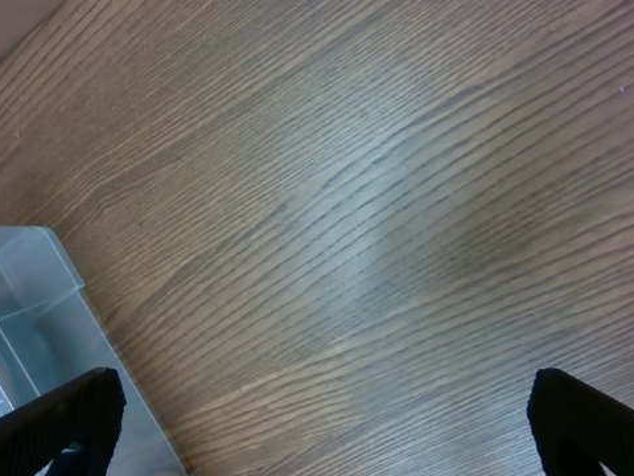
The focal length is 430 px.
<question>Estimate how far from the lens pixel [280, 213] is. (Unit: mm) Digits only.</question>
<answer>352</answer>
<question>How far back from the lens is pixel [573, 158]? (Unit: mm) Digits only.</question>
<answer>297</answer>
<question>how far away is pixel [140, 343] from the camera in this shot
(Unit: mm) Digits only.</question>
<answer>400</answer>
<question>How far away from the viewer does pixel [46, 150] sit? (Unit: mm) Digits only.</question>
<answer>398</answer>
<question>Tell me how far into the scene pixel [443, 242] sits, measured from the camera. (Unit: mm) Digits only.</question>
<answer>325</answer>
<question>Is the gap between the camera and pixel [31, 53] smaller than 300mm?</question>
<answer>No.</answer>
